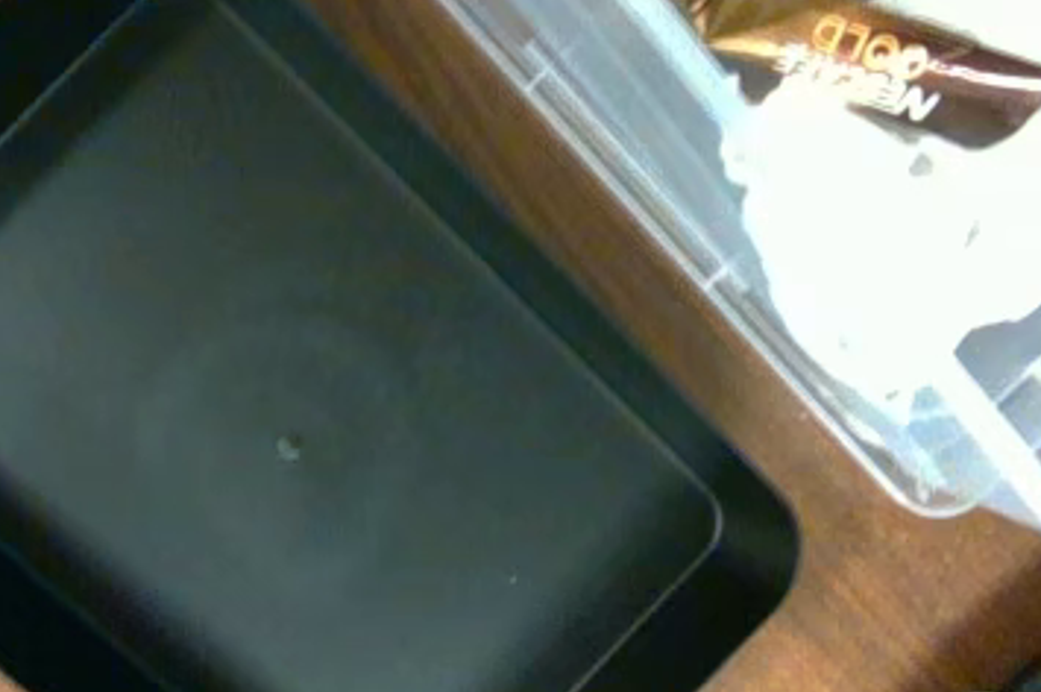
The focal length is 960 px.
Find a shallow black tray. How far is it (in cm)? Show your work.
Location: (145, 350)
Endpoints: (15, 678), (488, 205)
Apparent span = sqrt((488 - 15)^2 + (678 - 205)^2) = 669 px
Actual span: about 19.4 cm
Depth = focal length * actual span / apparent span = 960 * 19.4 / 669 = 27.8 cm
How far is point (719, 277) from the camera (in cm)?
31.0
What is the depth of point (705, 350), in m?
0.316
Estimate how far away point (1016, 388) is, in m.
0.328
